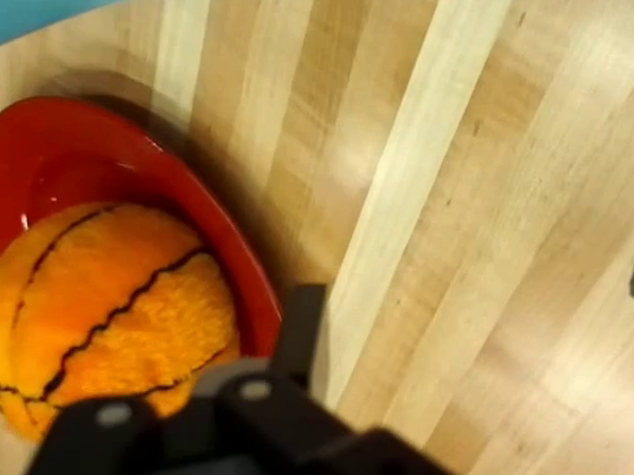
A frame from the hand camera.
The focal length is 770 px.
Operator: Which of the spot at x=198, y=407 and the orange plush ball located at x=104, y=315 is the camera farther from?
Robot: the orange plush ball located at x=104, y=315
Operator: Estimate the distance from the camera to the spot at x=448, y=398.
Robot: approx. 37.4 cm
Operator: How far is the spot at x=488, y=430 from me, looking through this camera?
Robot: approx. 36.7 cm
Operator: what is distance of the spot at x=211, y=129 to the camera
Robot: approx. 39.3 cm
Operator: camera to the spot at x=601, y=261 distance pls
Robot: approx. 28.9 cm
Operator: What's the distance from my viewpoint to the spot at x=50, y=125?
Robot: approx. 43.5 cm
Operator: Tell me if the spot at x=107, y=206 is nearer to the camera than 60 cm. Return a boolean.
Robot: true
Operator: dist the spot at x=198, y=407 to the orange plush ball located at x=104, y=315?
Robot: approx. 26.2 cm
